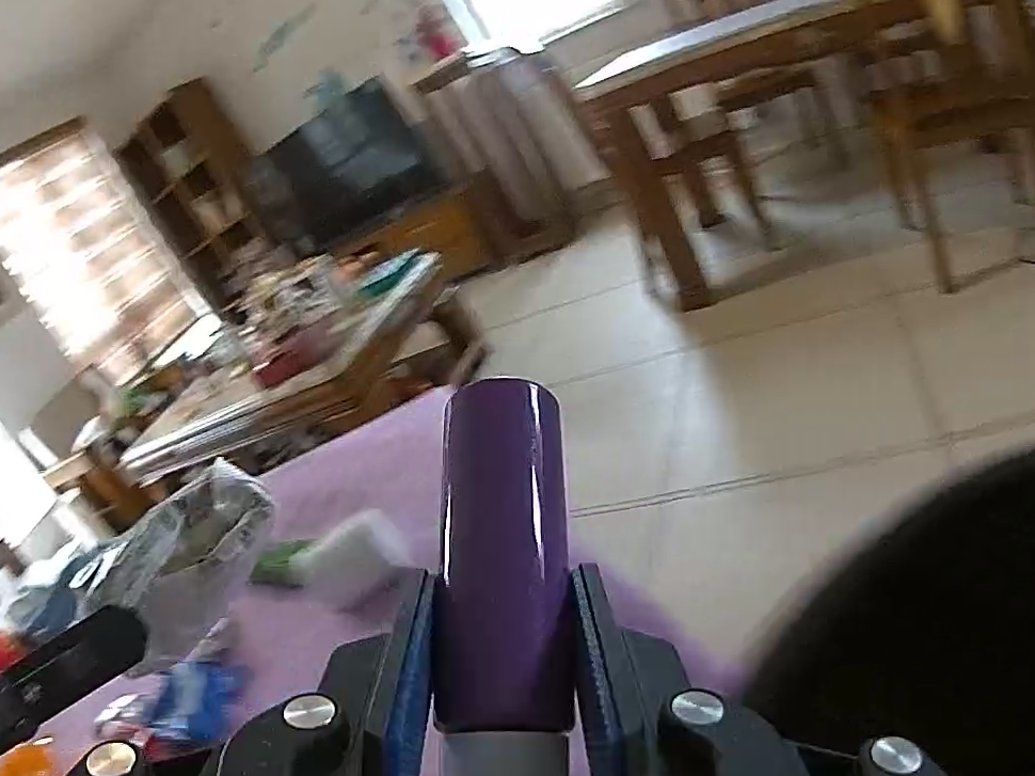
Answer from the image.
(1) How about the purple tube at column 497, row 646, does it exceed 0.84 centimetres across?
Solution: Yes.
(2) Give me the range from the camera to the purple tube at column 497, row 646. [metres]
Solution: Approximately 0.097 metres.
